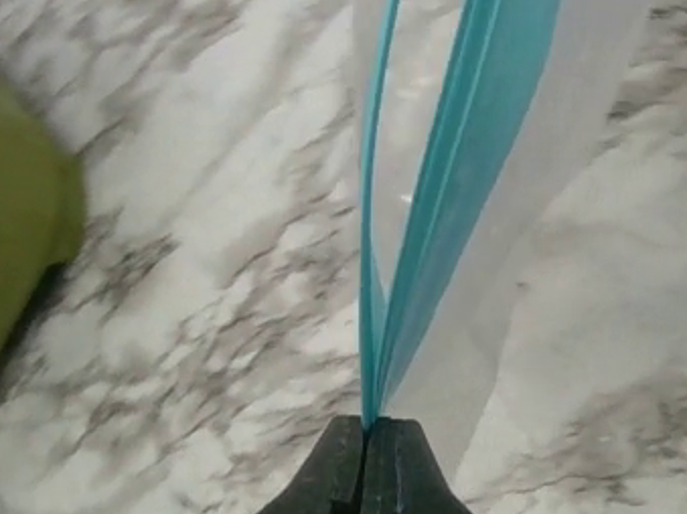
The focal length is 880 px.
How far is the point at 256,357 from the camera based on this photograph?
1.411ft

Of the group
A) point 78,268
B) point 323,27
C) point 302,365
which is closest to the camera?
point 302,365

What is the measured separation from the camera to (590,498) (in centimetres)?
31.4

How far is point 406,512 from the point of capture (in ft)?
0.32

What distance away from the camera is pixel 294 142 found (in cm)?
44.2

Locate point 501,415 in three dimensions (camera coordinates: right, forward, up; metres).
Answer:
(0.063, 0.343, -0.064)

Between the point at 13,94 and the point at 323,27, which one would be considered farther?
the point at 13,94

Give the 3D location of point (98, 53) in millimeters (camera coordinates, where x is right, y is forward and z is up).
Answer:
(-148, 561, 123)

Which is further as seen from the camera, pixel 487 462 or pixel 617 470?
pixel 487 462

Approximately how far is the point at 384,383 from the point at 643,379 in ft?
0.66

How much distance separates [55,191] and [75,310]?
69mm

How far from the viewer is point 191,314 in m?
0.46

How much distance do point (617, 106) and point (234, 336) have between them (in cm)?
21.5

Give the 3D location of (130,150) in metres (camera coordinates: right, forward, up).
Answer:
(-0.121, 0.522, 0.060)

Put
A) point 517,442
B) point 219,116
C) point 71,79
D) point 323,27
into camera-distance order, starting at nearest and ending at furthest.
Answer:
point 517,442
point 323,27
point 219,116
point 71,79

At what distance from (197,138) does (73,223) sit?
9.9 cm

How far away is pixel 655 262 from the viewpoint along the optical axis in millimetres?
318

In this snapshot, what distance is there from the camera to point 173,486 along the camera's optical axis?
44.9 centimetres

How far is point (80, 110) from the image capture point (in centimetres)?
56.0

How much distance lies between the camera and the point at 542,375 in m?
0.34

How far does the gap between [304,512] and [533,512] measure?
0.25 meters

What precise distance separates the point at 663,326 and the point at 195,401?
242 millimetres
